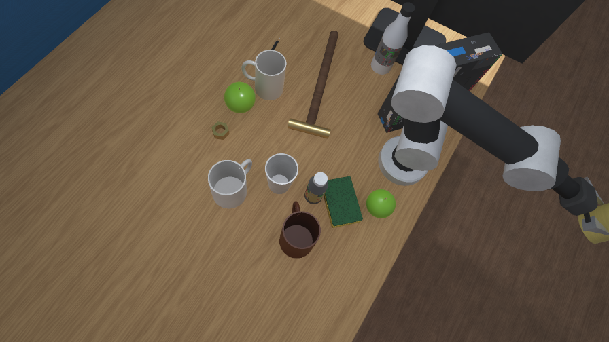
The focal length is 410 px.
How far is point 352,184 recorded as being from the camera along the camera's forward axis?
101.5 centimetres

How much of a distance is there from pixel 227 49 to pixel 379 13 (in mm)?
474

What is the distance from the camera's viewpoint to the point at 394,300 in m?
1.877

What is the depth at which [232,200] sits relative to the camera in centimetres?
93.1

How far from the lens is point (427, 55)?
2.472 feet

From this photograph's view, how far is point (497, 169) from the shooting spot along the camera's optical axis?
2190 millimetres

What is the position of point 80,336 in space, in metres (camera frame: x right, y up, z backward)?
(-0.462, -0.343, -0.849)

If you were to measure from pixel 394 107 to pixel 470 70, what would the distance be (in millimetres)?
261

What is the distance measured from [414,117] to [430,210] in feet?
4.480

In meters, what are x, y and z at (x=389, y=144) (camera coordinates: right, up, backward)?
(0.219, 0.067, -1.057)

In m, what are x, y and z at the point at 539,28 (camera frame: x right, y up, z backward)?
(0.566, 0.343, -0.992)

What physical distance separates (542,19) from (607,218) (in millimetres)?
486

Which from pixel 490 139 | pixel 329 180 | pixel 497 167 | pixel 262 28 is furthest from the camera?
pixel 497 167

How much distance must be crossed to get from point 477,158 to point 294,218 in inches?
63.11

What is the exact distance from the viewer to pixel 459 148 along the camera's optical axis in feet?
7.254

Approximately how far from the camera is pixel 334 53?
1.186 metres

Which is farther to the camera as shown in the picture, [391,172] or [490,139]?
[391,172]

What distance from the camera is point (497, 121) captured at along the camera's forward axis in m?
0.803

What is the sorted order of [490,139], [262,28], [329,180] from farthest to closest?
[262,28]
[329,180]
[490,139]

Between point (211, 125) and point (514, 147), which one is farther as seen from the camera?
point (211, 125)

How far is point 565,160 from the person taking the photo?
225.9 cm

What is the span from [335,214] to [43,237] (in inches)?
25.82

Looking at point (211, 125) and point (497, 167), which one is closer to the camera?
point (211, 125)
